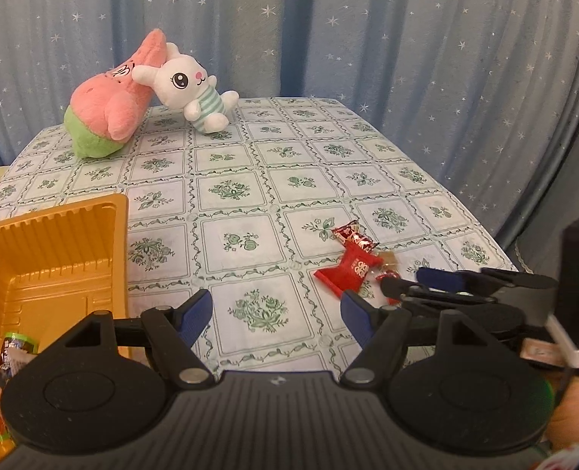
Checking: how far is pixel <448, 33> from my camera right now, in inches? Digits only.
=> 22.0
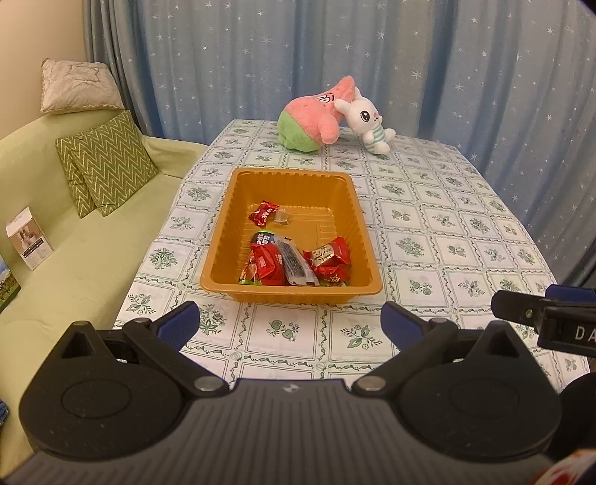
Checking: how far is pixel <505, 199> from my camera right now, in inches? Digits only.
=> 35.0
